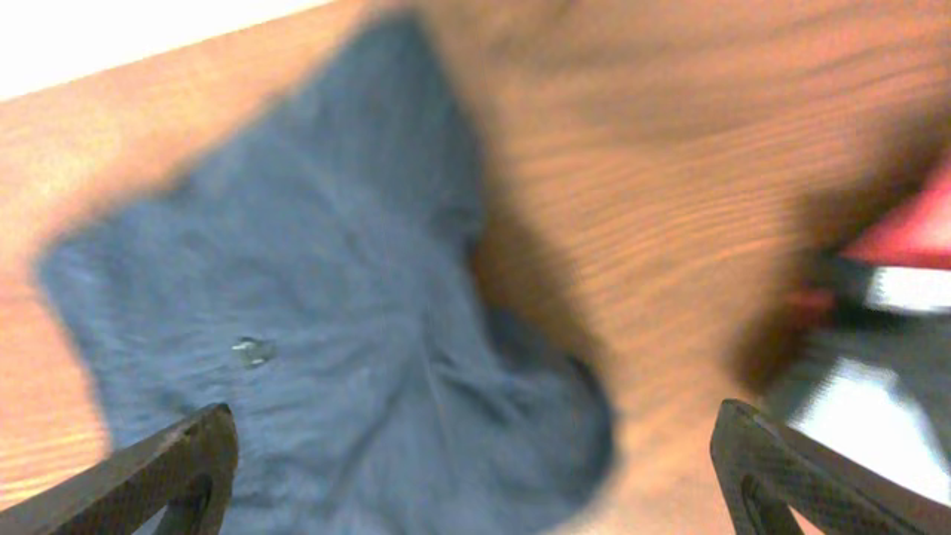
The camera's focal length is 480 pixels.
Operator: Left or right: which way must the jaws travel to line up with the cloth near (265, 292)?
Robot: Hmm, left.
Operator: Distance from the jaw tips to the cloth near (265, 292) along the approach axis?
Robot: It's 16.8 centimeters.
